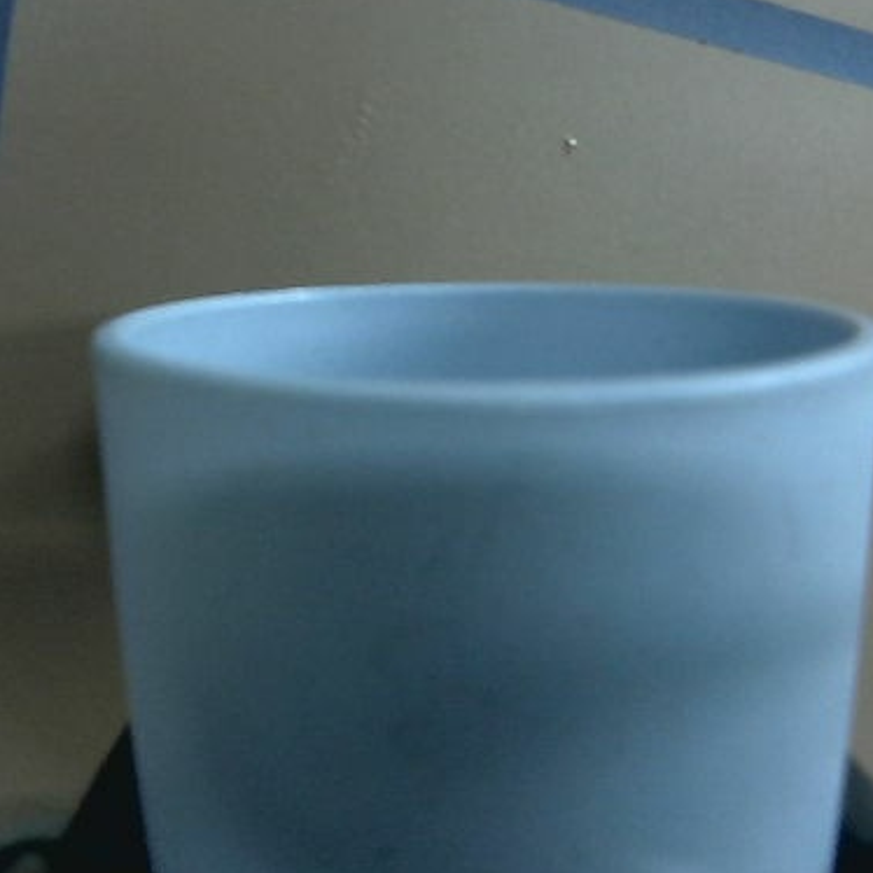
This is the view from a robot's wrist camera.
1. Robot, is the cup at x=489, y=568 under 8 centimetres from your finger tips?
Yes.
